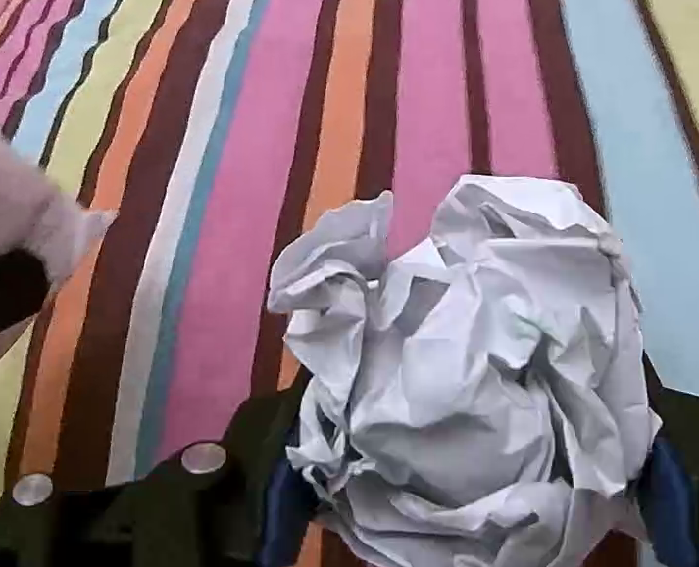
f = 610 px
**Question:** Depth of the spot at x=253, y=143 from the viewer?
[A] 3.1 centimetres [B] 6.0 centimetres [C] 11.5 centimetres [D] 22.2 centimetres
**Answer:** [D] 22.2 centimetres

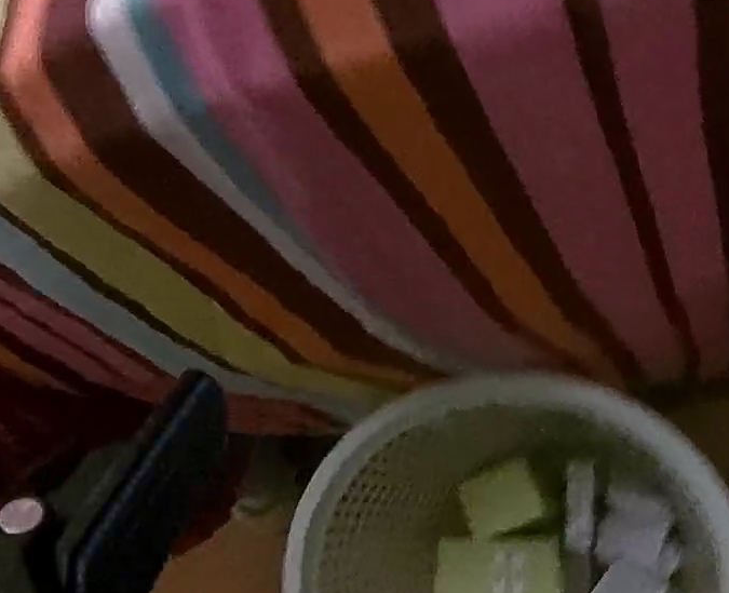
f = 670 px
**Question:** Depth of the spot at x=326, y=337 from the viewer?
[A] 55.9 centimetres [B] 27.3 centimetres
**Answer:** [B] 27.3 centimetres

